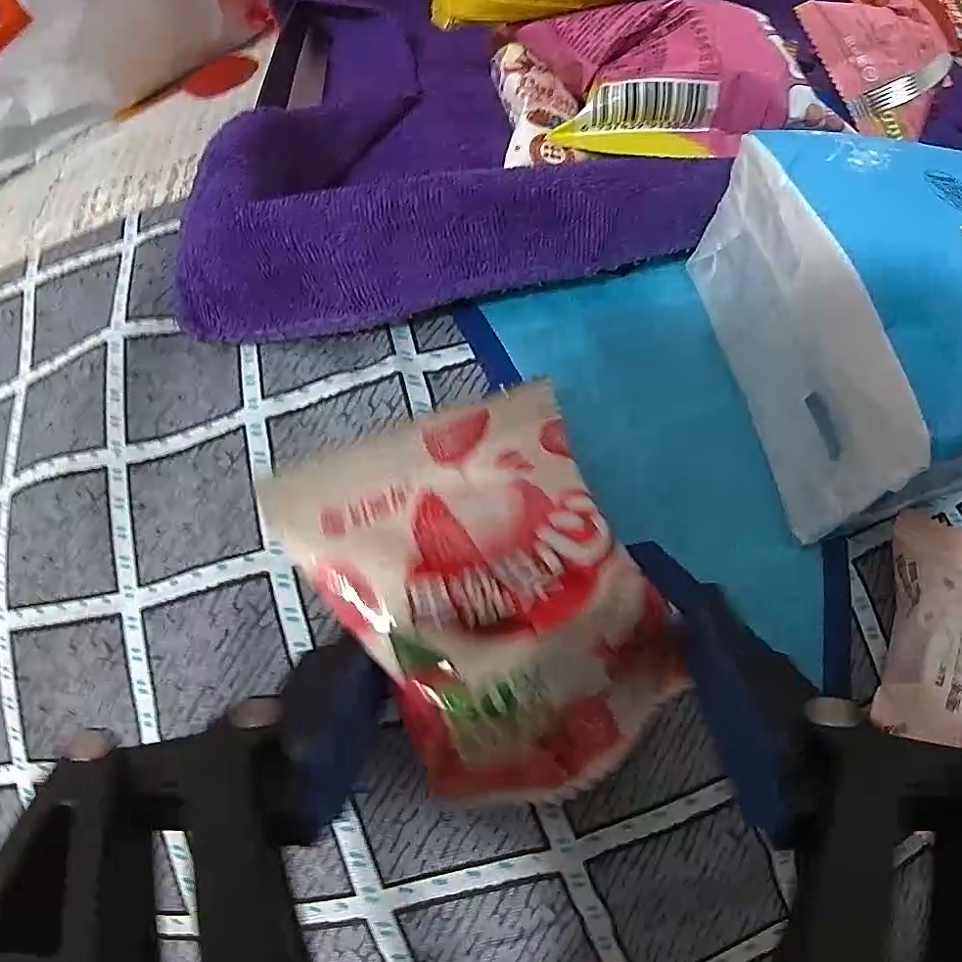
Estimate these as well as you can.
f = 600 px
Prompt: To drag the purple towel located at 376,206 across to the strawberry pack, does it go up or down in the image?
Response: down

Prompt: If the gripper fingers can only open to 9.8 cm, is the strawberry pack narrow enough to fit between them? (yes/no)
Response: Yes

